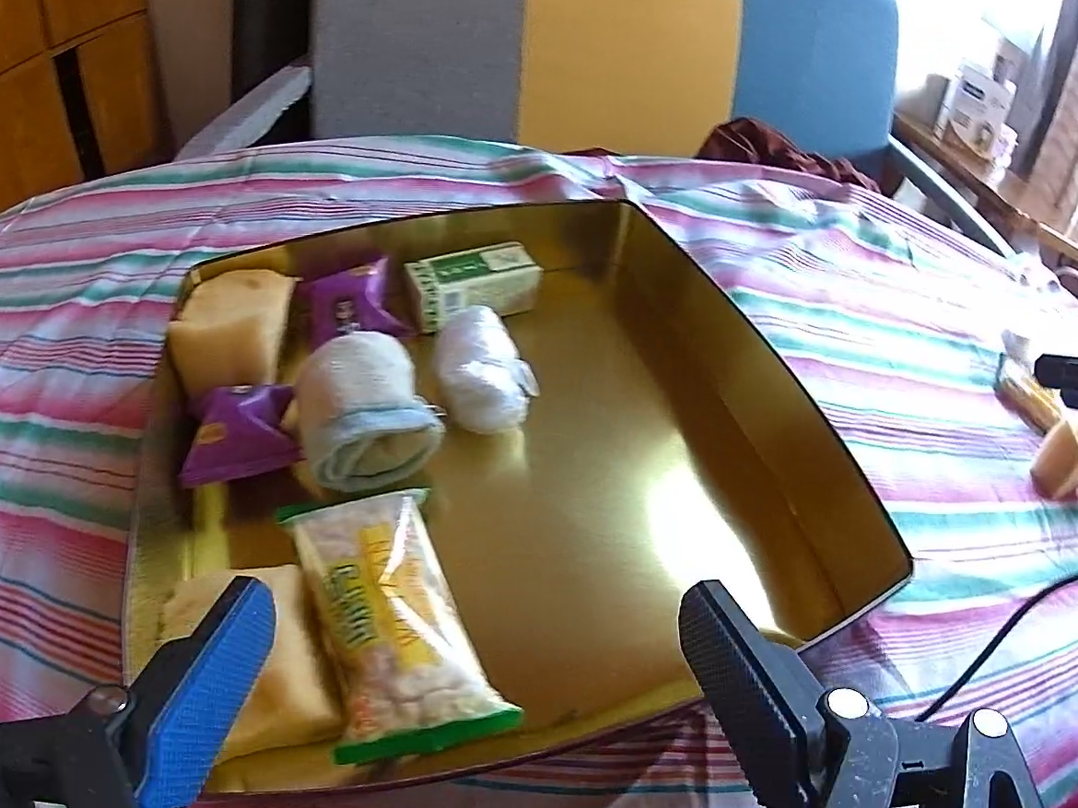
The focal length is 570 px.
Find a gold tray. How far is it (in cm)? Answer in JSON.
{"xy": [671, 459], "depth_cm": 26.0}
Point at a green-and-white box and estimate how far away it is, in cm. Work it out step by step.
Pixel: (497, 275)
Endpoints: (412, 299), (540, 269)
Span in the image = sqrt((540 - 412)**2 + (299 - 269)**2) = 131 px
Physical span ~ 7.4 cm
Depth = focal length * physical span / span in the image = 570 * 7.4 / 131 = 32.2 cm
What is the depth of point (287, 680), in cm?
15.3
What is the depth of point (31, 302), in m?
0.36
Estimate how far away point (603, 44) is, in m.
0.77
